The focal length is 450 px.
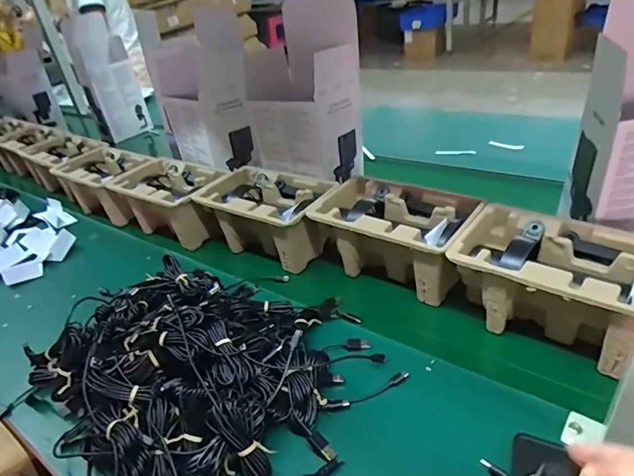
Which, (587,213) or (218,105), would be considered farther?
(218,105)

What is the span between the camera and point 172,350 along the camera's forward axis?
1.630 feet

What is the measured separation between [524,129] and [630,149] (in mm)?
527

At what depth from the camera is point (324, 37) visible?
2.747 ft

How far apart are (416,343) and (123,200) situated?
2.126 ft

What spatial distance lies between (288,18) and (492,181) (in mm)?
605

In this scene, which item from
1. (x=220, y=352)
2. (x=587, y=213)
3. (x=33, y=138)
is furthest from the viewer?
(x=33, y=138)

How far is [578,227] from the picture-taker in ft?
1.844

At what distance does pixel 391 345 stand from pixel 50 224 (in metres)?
0.832

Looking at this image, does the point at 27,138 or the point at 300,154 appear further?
the point at 27,138

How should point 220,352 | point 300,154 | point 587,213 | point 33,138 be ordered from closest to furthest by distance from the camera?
point 220,352
point 587,213
point 300,154
point 33,138

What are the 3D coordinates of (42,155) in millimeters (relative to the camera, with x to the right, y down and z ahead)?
(-687, -206, 1109)

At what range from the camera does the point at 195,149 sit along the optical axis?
914mm

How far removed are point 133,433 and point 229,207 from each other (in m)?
0.378

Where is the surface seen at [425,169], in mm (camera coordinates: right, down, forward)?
(262, -166, 1086)

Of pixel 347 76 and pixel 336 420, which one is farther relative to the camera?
pixel 347 76

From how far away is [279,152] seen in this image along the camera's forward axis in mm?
806

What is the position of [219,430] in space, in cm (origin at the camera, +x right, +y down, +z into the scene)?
(-9.5, 18.7, 42.6)

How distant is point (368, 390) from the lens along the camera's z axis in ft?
1.701

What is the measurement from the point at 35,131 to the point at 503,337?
138.7 centimetres

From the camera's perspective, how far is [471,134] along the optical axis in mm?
1242

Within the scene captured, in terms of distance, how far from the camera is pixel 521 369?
1.791ft

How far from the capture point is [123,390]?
18.94 inches
